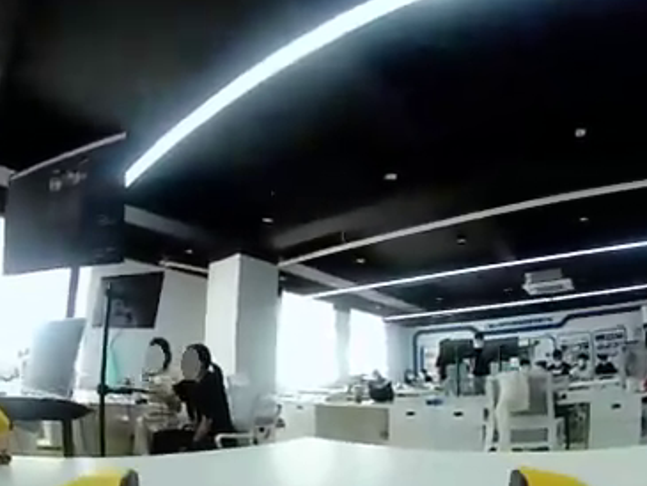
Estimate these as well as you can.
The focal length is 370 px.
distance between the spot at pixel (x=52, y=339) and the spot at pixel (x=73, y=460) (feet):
1.3
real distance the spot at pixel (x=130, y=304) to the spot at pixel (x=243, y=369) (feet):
8.6
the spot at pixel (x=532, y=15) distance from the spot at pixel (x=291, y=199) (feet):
9.1
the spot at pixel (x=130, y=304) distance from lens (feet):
6.7
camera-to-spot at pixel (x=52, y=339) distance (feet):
2.9
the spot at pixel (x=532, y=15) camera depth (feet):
5.6
